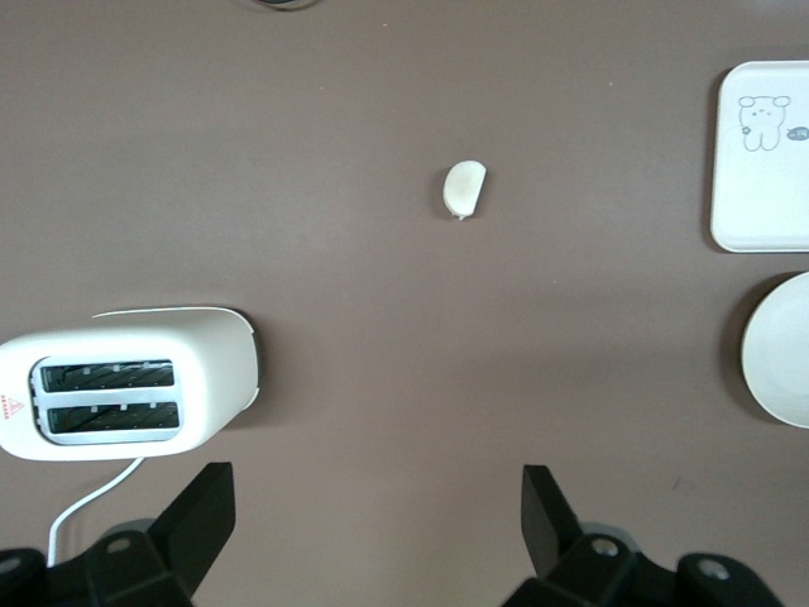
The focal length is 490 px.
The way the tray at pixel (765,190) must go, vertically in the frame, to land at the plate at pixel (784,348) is down.
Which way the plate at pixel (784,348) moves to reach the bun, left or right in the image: left.
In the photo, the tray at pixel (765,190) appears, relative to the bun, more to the right.
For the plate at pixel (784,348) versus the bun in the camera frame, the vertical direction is down.
